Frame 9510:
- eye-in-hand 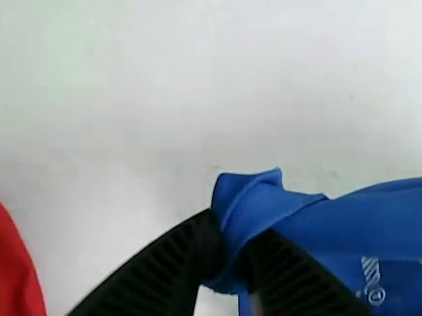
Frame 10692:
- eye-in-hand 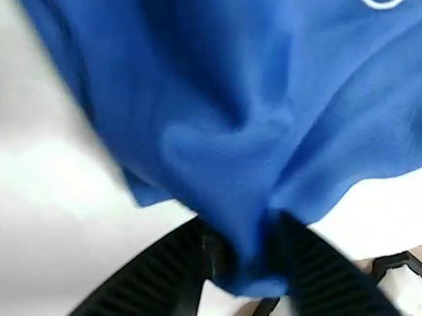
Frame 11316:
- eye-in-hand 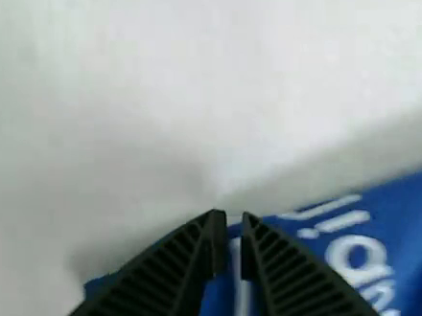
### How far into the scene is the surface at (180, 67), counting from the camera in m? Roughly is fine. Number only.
0.13

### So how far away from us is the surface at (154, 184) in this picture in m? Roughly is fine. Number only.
0.14

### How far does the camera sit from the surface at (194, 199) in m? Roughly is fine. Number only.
0.14

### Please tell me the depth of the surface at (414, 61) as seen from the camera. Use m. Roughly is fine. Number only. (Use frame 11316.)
0.13

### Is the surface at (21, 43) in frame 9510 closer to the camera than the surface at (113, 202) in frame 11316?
No.

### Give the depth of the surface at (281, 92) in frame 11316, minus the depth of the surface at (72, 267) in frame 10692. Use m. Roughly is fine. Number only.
-0.06

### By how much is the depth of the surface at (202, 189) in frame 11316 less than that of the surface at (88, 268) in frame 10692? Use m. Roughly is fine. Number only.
0.05

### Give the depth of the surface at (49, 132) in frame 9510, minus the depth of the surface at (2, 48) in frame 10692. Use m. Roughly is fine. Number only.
0.28

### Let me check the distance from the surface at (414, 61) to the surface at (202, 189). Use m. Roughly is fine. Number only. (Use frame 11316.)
0.08

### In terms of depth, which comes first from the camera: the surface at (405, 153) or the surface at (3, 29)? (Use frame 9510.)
surface at (405, 153)

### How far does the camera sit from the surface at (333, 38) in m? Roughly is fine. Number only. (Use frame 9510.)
0.40

